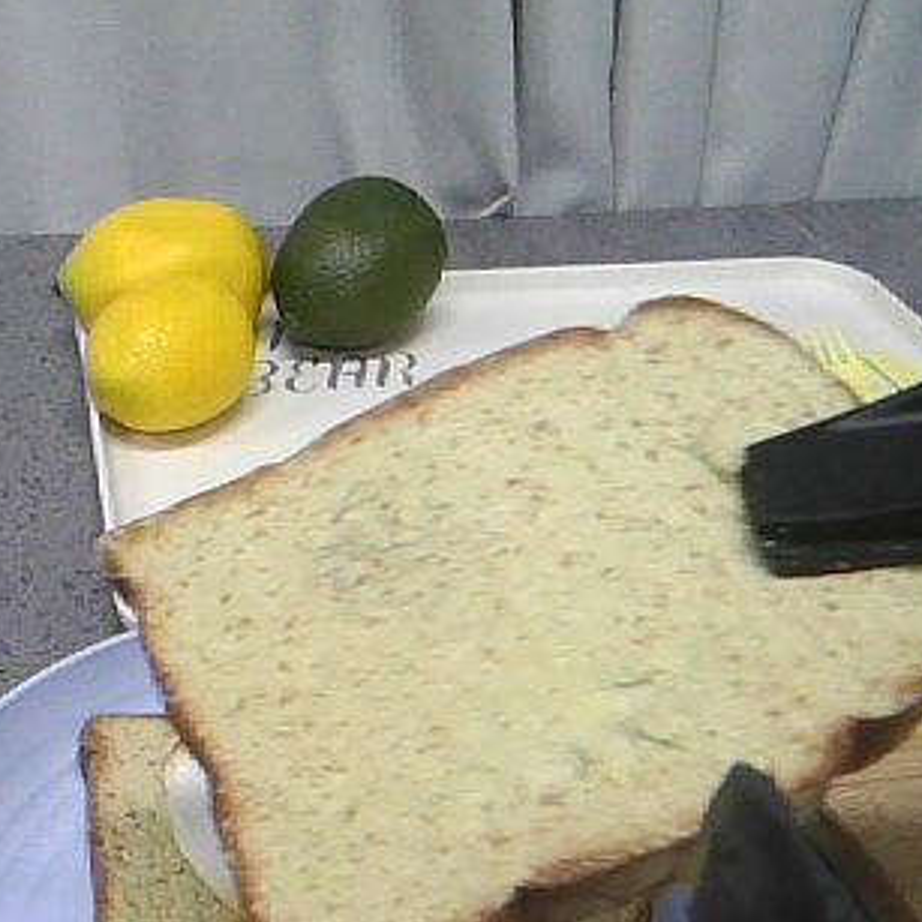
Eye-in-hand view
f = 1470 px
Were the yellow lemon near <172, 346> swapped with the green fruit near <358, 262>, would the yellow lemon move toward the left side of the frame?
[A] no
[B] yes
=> A
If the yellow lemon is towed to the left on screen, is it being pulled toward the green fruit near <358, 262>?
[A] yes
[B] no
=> B
